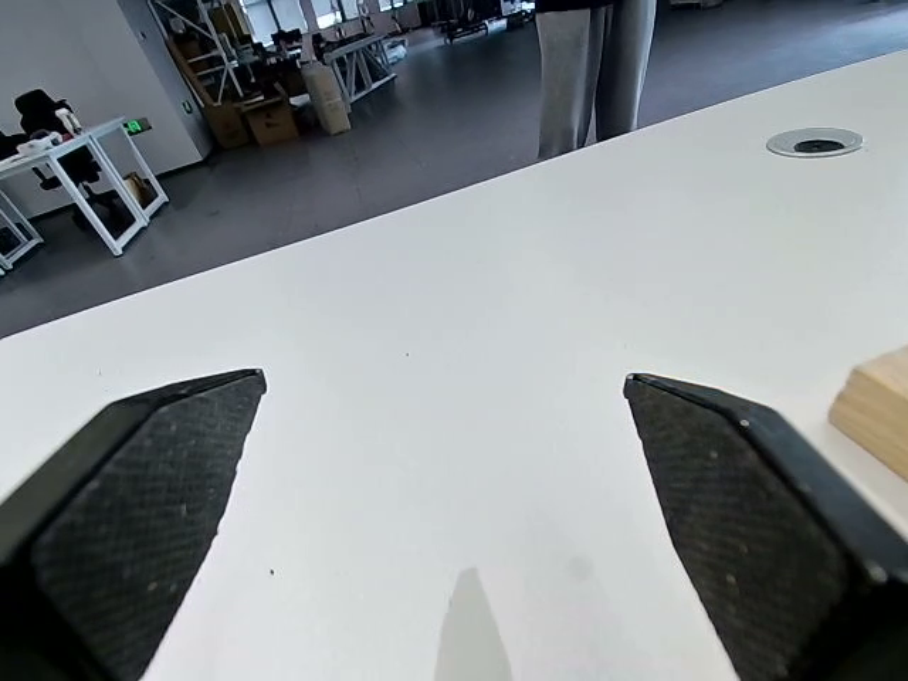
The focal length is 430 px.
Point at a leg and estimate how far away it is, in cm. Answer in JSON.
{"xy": [562, 29], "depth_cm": 112.2}
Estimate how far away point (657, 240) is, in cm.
26.4
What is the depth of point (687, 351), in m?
0.192
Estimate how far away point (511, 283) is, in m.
0.265
